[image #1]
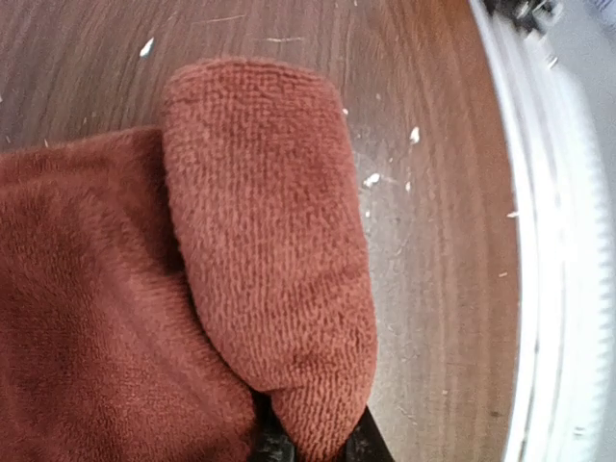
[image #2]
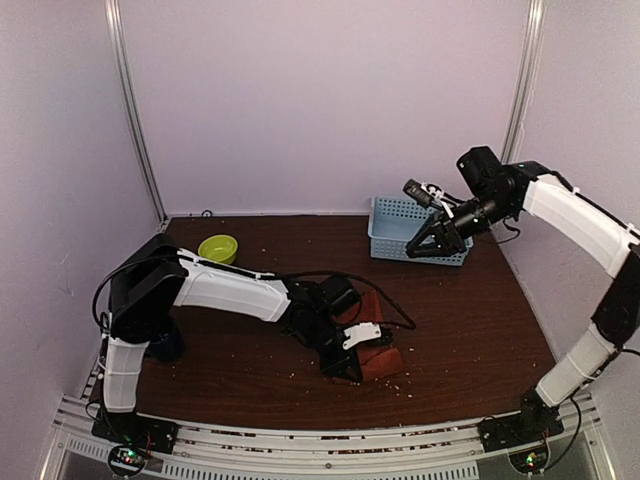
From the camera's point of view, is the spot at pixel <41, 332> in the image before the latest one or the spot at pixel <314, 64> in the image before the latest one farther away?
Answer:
The spot at pixel <314, 64> in the image before the latest one.
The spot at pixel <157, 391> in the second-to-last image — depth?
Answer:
~7.7 cm.
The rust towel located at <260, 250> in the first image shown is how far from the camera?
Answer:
~6.6 cm.
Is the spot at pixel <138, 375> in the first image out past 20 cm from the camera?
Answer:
No.
